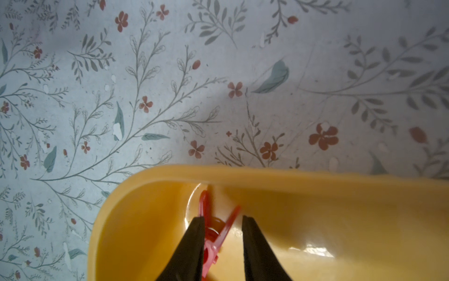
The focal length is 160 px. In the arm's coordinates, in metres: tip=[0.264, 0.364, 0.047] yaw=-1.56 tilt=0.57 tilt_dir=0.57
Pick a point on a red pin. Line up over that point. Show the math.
Red pin: pixel (214, 245)
Where the gripper would land: (234, 209)
Error right in the picture ≈ -0.013 m
Error up in the picture ≈ -0.024 m
Picture right, in the arm's axes = (cos(yaw), sin(yaw)) = (cos(-1.56), sin(-1.56)) = (0.011, -1.000)
Picture up, in the arm's axes = (-sin(yaw), cos(yaw)) = (1.000, 0.011)
Move = error right × picture right + error up × picture up = -0.013 × (0.011, -1.000) + (-0.024) × (1.000, 0.011) = (-0.024, 0.013) m
New position = tip + move = (0.264, 0.364) + (-0.024, 0.013) = (0.240, 0.377) m
Distance to move = √((-0.024)² + 0.013²) = 0.027 m
Lined up before the move (within 0.02 m)? 0.027 ≥ 0.02, so no
